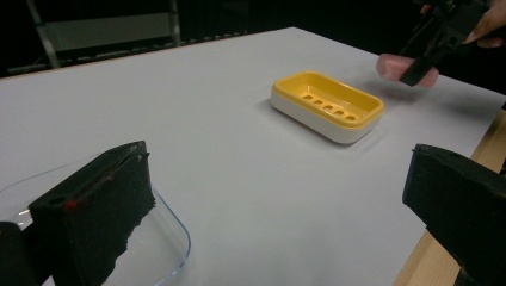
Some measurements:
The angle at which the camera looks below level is 38°.
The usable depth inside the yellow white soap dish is 2.5 cm.
